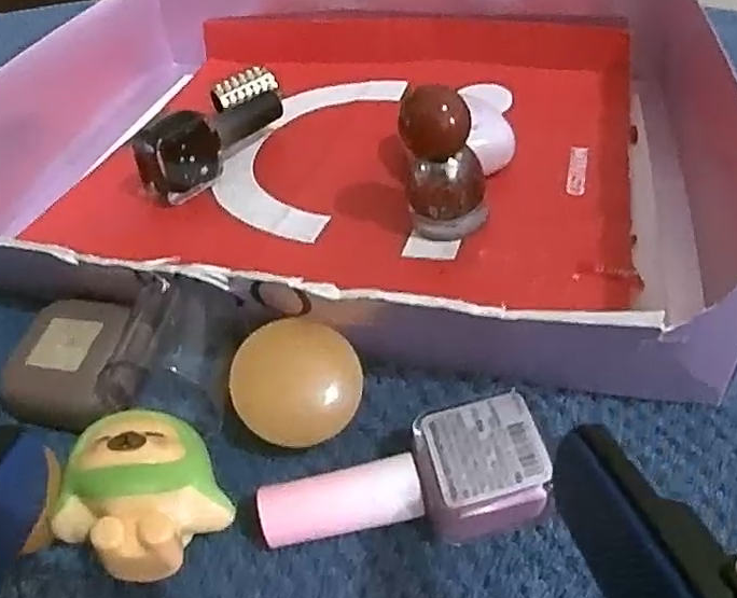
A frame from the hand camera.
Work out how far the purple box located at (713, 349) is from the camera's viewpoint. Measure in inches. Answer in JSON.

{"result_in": 6.5}

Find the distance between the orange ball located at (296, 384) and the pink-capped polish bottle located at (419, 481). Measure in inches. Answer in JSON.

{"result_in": 1.8}

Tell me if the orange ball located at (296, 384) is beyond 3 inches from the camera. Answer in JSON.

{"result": true}

